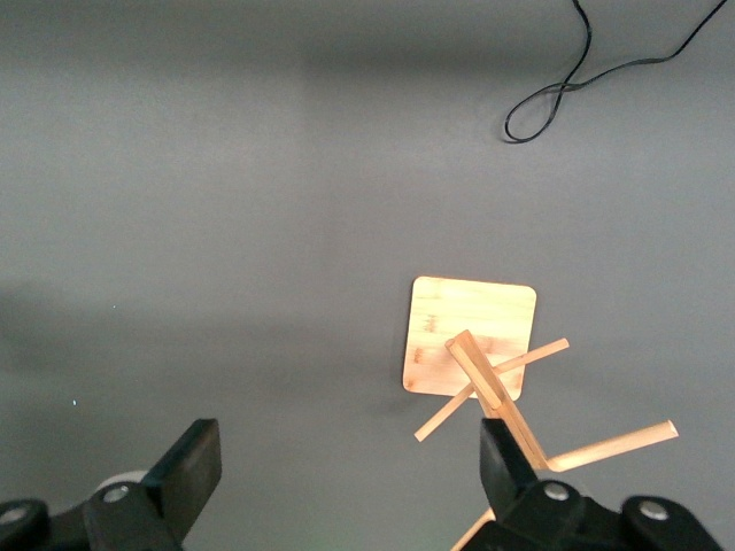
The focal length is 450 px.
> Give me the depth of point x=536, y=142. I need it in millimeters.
556 millimeters, roughly.
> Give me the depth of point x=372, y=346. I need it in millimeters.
610 millimeters, roughly.
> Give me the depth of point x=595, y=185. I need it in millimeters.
563 millimeters, roughly.
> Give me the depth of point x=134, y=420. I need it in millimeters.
642 millimeters, roughly.
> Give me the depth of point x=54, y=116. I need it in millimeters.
570 millimeters, roughly.
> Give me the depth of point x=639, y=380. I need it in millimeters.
606 millimeters, roughly.
